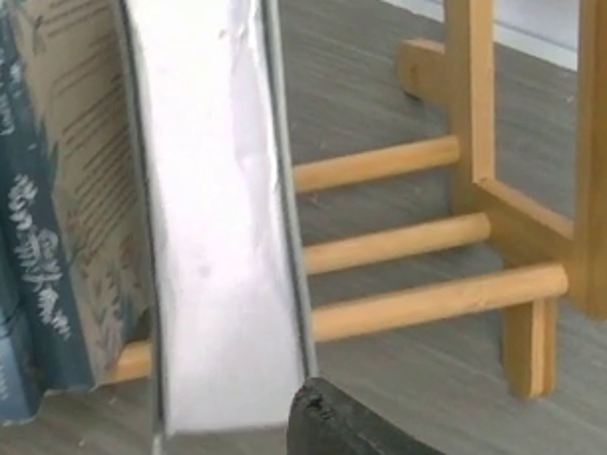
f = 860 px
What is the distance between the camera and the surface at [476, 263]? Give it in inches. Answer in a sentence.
It's about 19.5 inches away.
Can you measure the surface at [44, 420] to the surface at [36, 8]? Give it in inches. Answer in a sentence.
The distance is about 8.8 inches.
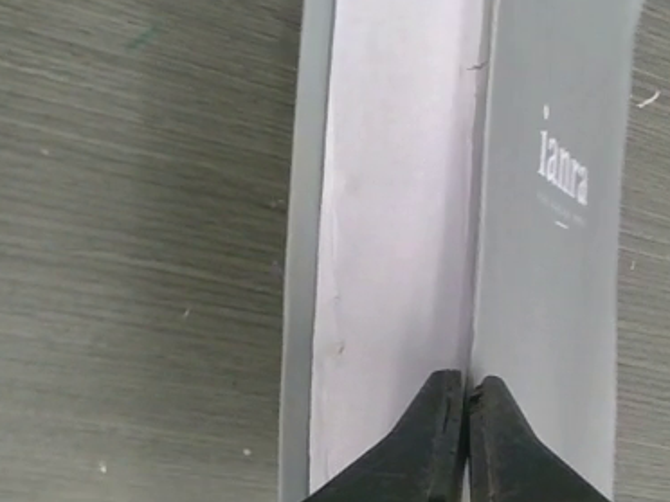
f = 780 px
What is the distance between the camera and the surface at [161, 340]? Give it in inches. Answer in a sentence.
It's about 10.6 inches away.
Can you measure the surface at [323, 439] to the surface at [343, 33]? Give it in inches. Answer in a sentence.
The distance is about 3.5 inches.
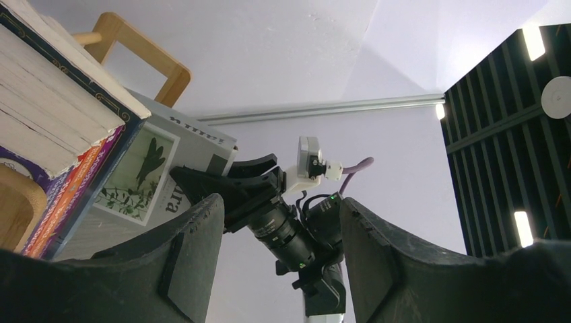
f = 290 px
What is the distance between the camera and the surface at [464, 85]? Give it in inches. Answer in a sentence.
It's about 105.4 inches away.
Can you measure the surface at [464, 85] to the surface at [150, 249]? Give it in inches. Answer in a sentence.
The distance is about 126.0 inches.
